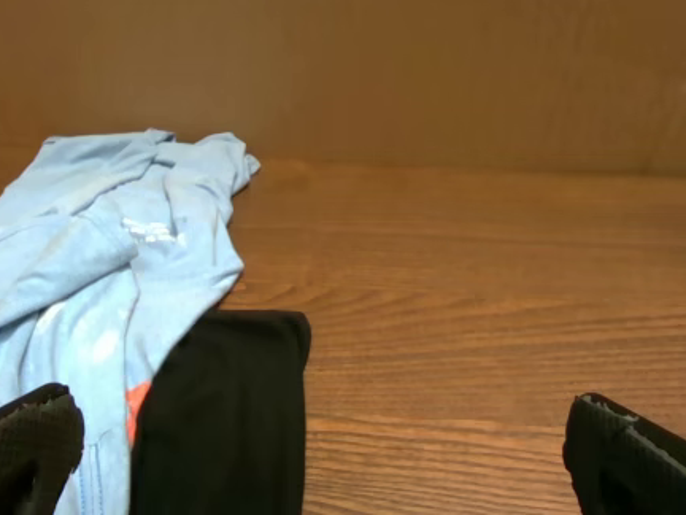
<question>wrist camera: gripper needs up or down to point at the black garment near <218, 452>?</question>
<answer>Down.</answer>
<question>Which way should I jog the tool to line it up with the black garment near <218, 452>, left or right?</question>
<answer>Left.</answer>
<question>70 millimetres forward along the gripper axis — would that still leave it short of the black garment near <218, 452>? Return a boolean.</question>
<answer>True</answer>
